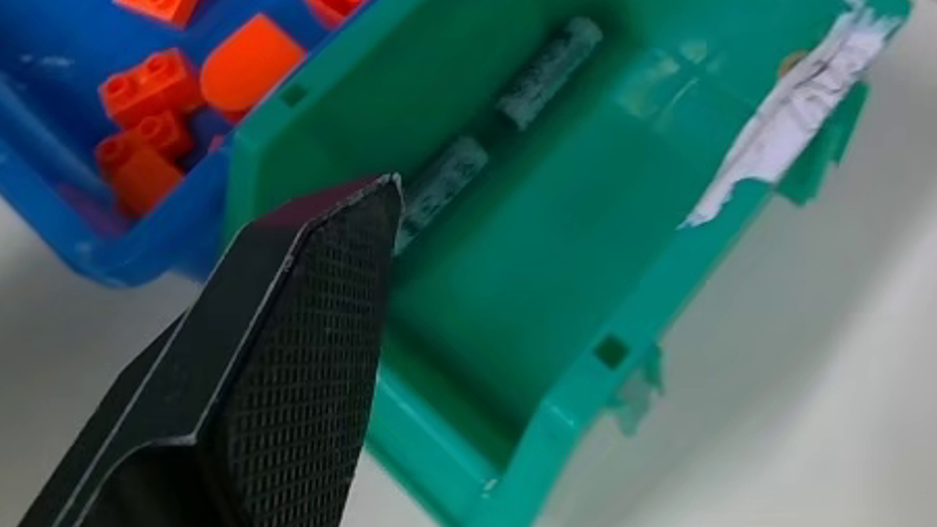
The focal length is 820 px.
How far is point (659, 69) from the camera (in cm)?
29.1
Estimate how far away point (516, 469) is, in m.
0.18
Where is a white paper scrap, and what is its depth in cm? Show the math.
Pixel: (796, 106)
Opposite edges: (766, 101), (813, 138)
Apparent size = √((813 - 766)² + (138 - 101)²) = 60 px
Physical size ≈ 1.5 cm
Depth = focal length × physical size / apparent size = 820 × 1.5 / 60 = 20.5 cm
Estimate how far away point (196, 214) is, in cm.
22.4
